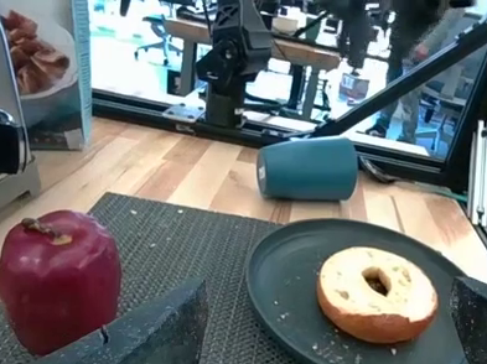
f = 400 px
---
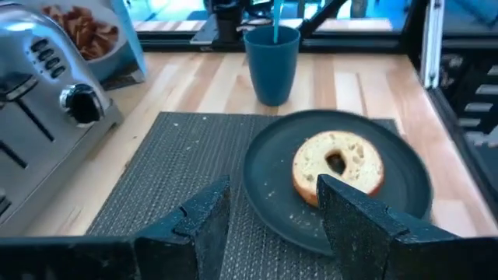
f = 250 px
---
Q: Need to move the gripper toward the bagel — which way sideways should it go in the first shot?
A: right
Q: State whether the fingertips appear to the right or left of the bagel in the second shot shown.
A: left
